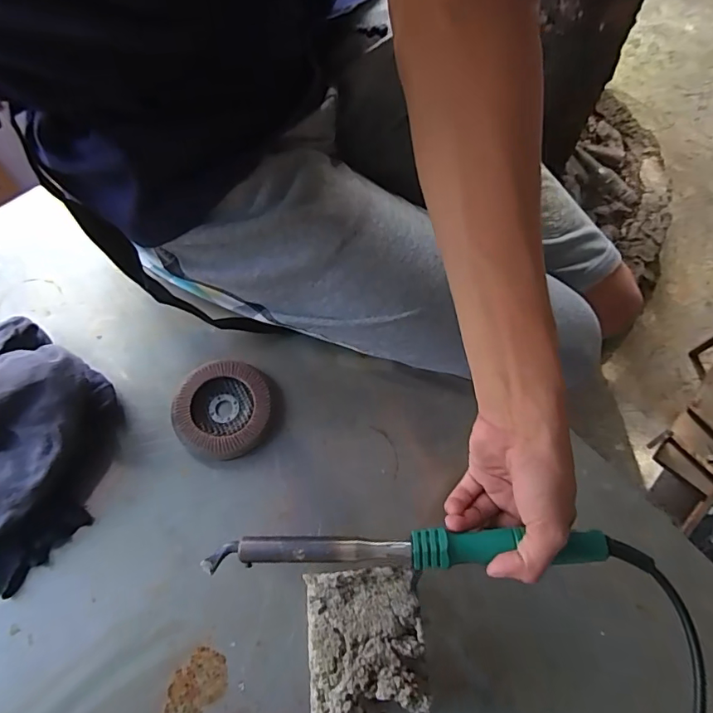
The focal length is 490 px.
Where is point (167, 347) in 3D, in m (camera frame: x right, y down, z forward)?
(-0.187, -0.008, 0.472)

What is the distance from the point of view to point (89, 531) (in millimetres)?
405

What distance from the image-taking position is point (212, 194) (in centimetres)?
36.5

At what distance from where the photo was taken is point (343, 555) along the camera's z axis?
0.334 m

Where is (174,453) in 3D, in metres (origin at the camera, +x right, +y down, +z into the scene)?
(-0.166, 0.089, 0.434)

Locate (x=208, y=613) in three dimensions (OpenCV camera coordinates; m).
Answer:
(-0.120, 0.208, 0.381)

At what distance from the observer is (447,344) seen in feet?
1.336

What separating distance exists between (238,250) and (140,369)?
0.164 metres

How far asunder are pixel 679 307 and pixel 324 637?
144.5 cm

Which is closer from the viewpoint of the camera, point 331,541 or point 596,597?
point 331,541

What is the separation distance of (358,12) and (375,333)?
0.257 meters

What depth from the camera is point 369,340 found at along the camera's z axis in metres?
0.421

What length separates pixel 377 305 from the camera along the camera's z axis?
0.392 m

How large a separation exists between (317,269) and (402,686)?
29.7 centimetres

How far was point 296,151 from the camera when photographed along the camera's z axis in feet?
1.246

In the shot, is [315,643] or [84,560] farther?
[84,560]

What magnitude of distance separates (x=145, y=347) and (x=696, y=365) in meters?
1.397

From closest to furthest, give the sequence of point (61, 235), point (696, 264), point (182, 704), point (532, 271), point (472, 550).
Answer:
point (532, 271)
point (472, 550)
point (182, 704)
point (61, 235)
point (696, 264)

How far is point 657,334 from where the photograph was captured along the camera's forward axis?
4.514ft

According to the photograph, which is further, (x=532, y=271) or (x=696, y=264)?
(x=696, y=264)

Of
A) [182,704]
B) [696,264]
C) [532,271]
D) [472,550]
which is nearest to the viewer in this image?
[532,271]

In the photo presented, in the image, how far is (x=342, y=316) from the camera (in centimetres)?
40.3

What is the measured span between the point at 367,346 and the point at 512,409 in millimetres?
158
